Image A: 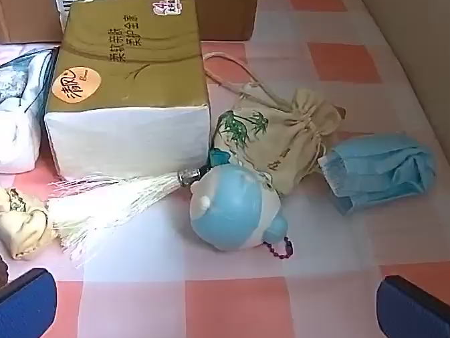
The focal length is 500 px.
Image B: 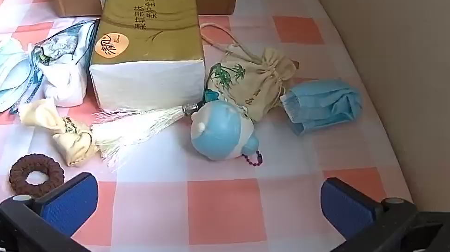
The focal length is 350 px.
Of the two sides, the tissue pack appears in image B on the left.
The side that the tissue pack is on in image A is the left.
